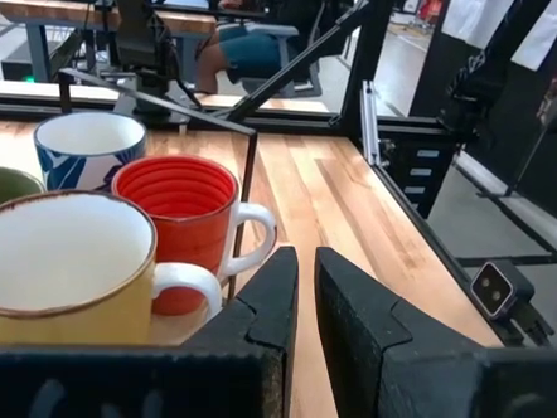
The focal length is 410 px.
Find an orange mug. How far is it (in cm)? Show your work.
Position in the image: (182, 186)
Opposite edges: (137, 160), (246, 269)
Size in pixels = sqrt((246 - 137)**2 + (269 - 160)**2) = 154 px
Physical size ~ 11.9 cm
Distance = focal length * physical size / size in pixels = 410 * 11.9 / 154 = 31.7 cm
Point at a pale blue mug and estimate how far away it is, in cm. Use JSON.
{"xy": [88, 142], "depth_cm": 33.2}
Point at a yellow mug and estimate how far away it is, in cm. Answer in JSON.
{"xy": [56, 278], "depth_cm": 20.5}
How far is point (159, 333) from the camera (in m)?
0.318
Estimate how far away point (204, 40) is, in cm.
160.0
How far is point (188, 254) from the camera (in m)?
0.268
